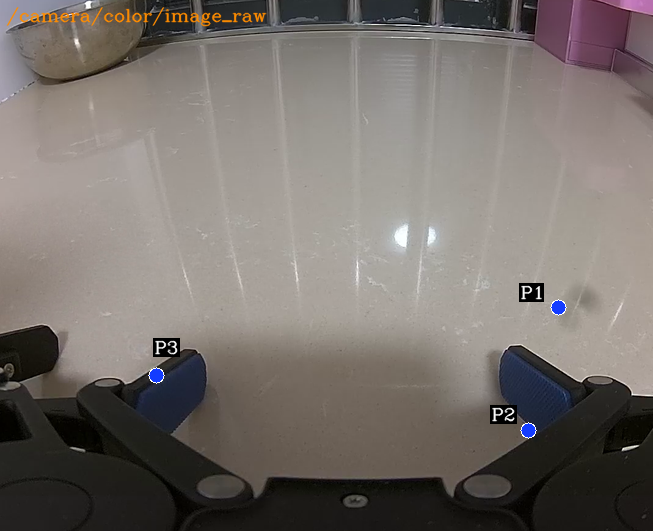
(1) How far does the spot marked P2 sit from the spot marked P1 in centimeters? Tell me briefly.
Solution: Around 6.0 centimeters.
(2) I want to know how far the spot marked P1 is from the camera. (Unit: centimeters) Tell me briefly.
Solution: It's roughly 16.2 centimeters from the lens.
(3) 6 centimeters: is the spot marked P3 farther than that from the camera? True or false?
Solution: true
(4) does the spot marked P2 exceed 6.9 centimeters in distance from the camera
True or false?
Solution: true
